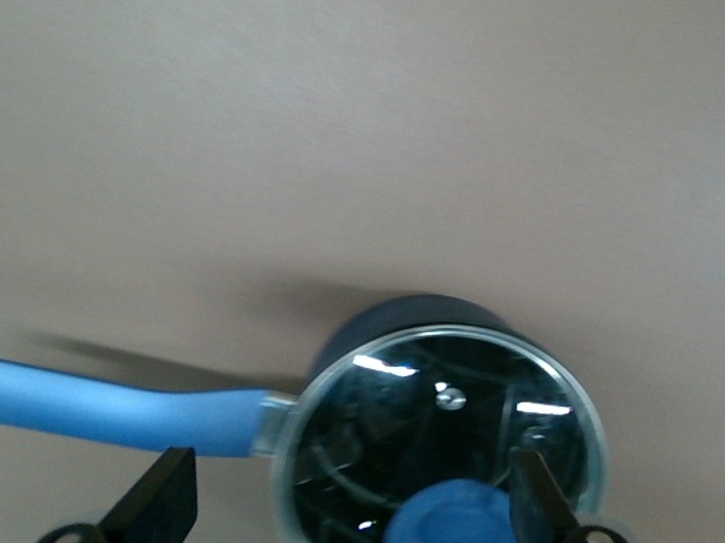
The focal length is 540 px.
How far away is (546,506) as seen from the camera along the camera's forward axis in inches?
4.63

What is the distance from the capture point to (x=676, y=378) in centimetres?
35.8

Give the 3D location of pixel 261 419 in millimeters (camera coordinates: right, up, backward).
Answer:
(-52, -77, -282)

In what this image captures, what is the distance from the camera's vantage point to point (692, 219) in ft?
1.108

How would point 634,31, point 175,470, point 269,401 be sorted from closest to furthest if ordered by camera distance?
point 175,470 → point 269,401 → point 634,31

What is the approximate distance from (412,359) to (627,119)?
0.688 ft

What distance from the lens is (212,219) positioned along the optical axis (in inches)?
13.16

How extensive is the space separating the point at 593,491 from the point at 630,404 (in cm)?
11.9

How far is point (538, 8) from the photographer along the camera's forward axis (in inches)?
12.33

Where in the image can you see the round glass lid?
(440, 432)

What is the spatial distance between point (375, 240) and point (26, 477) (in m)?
0.277

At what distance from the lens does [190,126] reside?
324 millimetres

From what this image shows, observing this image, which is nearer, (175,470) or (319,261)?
(175,470)

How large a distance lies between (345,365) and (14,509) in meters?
0.270

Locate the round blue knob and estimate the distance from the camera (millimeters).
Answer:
(451,538), 220 millimeters

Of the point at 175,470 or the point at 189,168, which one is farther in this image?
the point at 189,168

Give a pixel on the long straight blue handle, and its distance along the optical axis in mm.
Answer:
(97, 404), 262 mm

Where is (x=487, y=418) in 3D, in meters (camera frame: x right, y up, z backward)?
(0.061, -0.072, -0.260)

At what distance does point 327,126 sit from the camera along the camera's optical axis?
0.325m

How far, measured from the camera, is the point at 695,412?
0.363 meters
